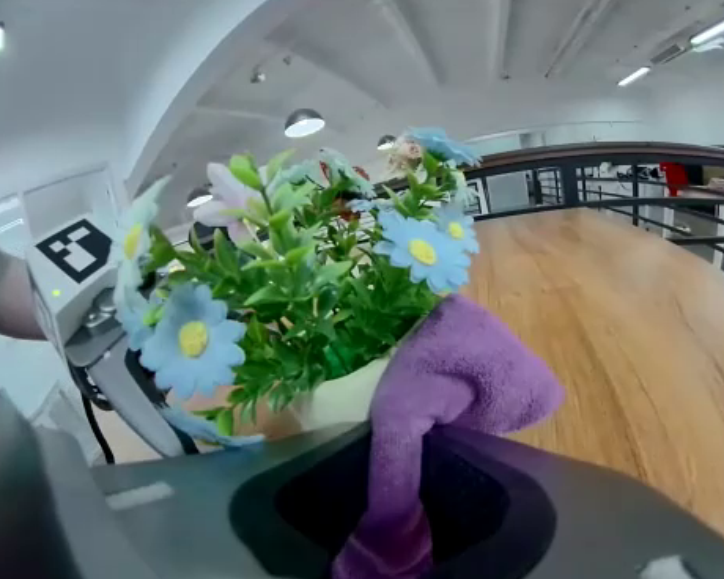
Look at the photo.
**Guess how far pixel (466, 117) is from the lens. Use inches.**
172 in

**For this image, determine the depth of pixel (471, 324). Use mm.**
99 mm

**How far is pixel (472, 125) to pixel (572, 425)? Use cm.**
621 cm

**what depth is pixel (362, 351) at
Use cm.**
12 cm

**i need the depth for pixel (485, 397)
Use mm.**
89 mm

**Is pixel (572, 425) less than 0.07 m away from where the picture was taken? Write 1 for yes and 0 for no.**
0

